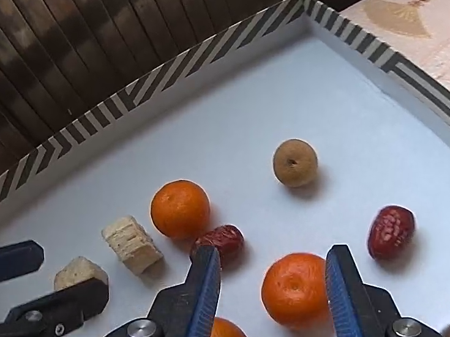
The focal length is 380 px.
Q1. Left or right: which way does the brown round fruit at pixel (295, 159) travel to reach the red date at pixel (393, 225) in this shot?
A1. Right

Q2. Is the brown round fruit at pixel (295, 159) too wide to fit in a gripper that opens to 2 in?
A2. No

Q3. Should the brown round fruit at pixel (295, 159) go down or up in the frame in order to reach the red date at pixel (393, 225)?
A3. Down

